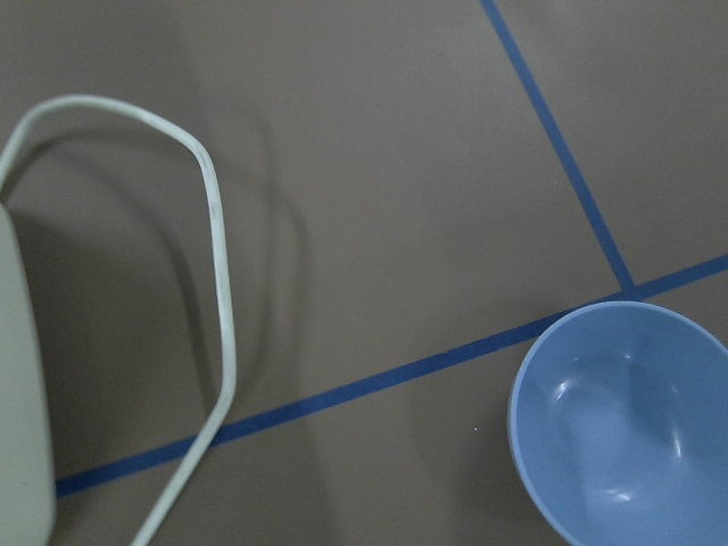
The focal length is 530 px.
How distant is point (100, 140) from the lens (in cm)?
36.1

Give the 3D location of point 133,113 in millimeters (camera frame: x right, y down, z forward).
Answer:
(-159, -112, 365)

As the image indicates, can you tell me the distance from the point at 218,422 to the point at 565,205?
0.867 feet

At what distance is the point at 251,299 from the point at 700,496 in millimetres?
285

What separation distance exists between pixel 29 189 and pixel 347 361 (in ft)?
0.788

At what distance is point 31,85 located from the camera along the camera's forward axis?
0.370 metres

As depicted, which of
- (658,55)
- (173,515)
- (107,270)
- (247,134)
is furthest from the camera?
(658,55)

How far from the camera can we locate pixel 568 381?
0.323 metres

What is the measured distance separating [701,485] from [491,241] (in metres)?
0.184

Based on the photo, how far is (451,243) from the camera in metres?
0.349

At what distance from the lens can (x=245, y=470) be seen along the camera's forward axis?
1.014 ft

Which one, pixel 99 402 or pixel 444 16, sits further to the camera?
pixel 444 16

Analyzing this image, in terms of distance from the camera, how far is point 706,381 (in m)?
0.296

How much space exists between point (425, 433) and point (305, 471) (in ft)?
0.245

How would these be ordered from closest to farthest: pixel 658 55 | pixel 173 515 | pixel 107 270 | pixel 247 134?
pixel 173 515, pixel 107 270, pixel 247 134, pixel 658 55

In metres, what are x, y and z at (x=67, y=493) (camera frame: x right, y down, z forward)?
(-0.170, 0.125, 0.303)

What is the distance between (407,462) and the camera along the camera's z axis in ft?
1.026

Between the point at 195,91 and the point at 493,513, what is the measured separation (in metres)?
0.338

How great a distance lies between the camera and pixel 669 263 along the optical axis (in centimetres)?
34.9

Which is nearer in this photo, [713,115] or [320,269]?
[320,269]

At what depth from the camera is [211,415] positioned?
314 millimetres

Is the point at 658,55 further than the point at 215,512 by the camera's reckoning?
Yes

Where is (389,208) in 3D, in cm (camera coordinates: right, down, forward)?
(1.7, -4.5, 35.5)
